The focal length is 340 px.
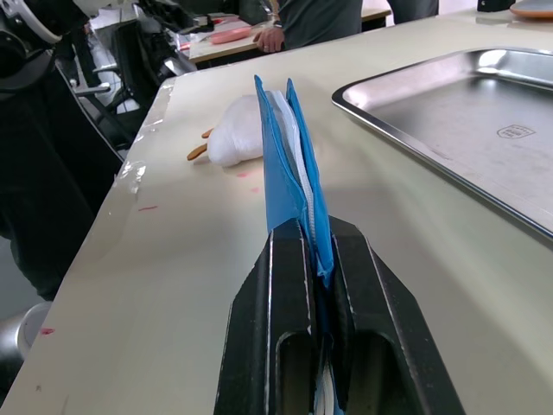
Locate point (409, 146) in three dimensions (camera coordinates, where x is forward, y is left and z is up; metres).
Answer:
(0.230, -0.092, 0.039)

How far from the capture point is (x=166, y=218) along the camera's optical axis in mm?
247

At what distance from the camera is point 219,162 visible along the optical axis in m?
0.291

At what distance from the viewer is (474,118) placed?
0.282m

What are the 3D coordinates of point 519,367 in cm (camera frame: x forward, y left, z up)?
(11.3, -8.3, -5.5)

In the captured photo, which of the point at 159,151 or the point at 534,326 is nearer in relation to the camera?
the point at 534,326

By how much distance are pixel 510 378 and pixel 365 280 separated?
0.288ft

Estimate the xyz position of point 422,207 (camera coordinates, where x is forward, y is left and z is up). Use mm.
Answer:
(195, -85, -2)

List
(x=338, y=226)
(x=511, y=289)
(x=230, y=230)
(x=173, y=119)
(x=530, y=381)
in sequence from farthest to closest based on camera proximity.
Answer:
(x=173, y=119) → (x=230, y=230) → (x=511, y=289) → (x=530, y=381) → (x=338, y=226)

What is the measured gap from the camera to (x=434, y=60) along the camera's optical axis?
360 mm

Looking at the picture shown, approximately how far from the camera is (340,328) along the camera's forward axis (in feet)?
0.202

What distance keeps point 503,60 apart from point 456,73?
0.047 meters

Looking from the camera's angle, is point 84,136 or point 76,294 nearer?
point 76,294

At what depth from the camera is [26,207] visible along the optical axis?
76.7cm

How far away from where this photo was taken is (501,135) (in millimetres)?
252

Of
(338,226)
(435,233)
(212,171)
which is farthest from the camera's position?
(212,171)

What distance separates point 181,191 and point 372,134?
16.8 centimetres

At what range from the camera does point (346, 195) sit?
0.219 meters

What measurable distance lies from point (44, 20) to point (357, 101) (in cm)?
32.5

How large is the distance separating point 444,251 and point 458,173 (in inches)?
2.21

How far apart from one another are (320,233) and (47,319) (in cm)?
18.2

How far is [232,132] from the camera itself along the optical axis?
11.23 inches

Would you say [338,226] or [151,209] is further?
[151,209]
